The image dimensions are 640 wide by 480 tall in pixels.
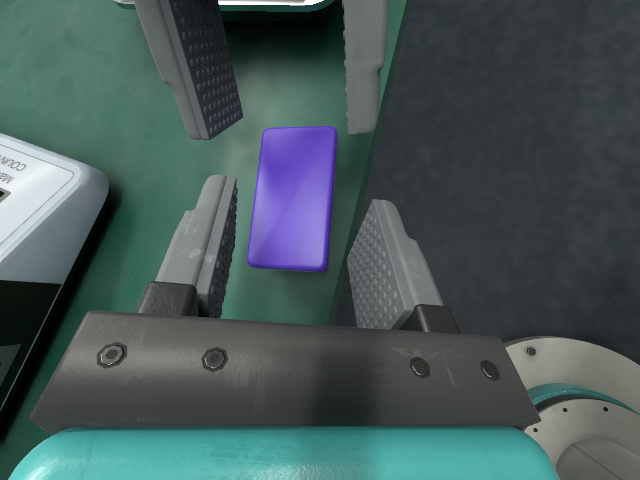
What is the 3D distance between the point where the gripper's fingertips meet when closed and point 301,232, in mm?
18

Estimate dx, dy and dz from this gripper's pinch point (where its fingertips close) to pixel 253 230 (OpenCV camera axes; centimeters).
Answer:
(-2.5, 0.2, 2.2)

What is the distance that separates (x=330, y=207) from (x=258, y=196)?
0.038 m

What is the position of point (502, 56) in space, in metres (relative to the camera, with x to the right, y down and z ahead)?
(0.575, -0.578, 0.961)

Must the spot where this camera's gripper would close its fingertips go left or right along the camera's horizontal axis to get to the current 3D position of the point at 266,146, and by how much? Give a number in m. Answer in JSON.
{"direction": "left", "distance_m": 0.019}

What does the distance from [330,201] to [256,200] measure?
38mm

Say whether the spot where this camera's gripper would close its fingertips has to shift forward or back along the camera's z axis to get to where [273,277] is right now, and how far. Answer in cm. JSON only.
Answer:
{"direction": "forward", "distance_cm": 4.0}

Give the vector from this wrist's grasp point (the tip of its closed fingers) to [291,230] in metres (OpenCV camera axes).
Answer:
(-0.005, 0.002, 0.019)

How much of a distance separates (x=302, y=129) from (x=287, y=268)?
0.240ft

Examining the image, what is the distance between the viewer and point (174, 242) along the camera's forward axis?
84 millimetres

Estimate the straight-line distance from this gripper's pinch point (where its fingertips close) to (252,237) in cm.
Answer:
3.4

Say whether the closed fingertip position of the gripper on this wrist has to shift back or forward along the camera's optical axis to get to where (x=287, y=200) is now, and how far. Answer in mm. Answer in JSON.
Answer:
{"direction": "forward", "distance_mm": 22}

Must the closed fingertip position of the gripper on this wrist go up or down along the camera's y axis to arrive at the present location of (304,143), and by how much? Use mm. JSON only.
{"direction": "up", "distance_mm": 43}

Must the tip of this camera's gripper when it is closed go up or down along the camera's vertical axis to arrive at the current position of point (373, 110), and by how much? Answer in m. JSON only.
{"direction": "up", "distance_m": 0.040}

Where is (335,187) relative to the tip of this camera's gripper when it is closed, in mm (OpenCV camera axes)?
(18, -23, 44)

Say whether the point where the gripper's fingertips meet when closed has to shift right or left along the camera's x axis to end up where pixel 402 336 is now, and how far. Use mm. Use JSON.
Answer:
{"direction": "right", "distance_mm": 28}

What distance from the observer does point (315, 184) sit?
0.152m

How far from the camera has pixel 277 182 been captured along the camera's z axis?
15.6 centimetres

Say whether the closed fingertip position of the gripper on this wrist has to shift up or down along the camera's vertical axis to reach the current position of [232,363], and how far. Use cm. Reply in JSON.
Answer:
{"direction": "down", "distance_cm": 3.1}

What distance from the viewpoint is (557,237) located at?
82.9 cm
